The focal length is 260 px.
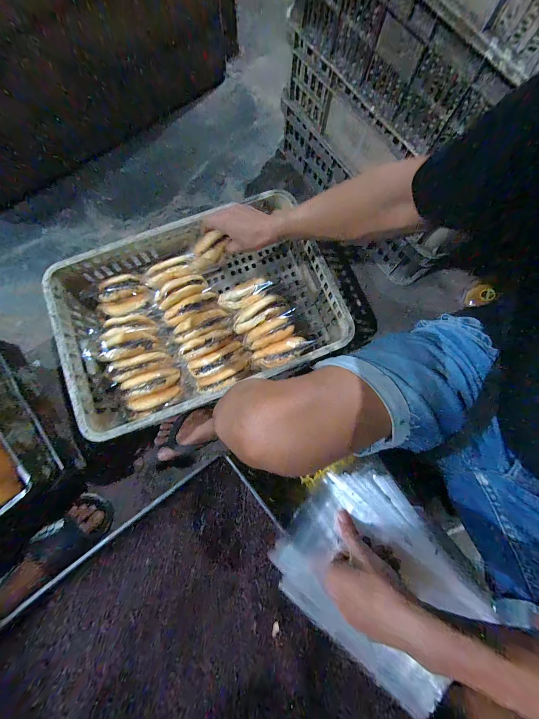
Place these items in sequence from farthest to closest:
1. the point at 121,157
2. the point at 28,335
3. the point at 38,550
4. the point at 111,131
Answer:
the point at 28,335, the point at 121,157, the point at 111,131, the point at 38,550

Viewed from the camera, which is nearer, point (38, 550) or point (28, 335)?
point (38, 550)

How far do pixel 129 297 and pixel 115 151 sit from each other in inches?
13.86

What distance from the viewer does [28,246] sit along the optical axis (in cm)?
71.8

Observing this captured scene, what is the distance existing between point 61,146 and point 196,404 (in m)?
0.677

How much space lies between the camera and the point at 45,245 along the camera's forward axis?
2.420 feet

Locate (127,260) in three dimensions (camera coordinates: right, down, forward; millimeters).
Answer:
(-350, -244, 641)

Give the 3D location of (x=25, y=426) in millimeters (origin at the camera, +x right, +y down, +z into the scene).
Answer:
(-463, 127, 493)

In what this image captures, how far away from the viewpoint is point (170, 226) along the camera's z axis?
2.008 feet

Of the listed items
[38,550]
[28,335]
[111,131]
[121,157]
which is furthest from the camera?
[28,335]

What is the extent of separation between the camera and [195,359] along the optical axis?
23.72 inches

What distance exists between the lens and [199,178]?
720mm

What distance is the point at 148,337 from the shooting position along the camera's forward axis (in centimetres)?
62.5

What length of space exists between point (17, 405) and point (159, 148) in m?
0.654

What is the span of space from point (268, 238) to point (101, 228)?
61.8 cm

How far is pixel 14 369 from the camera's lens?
0.558 m

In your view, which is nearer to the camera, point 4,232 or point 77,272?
point 77,272

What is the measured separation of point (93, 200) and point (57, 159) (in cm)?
10.3

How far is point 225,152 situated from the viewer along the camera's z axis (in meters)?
0.665

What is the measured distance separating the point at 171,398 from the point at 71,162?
0.625 m

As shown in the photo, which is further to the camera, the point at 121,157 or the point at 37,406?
the point at 121,157

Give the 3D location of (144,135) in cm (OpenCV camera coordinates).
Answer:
(-28.8, -51.8, 59.9)

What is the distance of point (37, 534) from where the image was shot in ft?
1.761
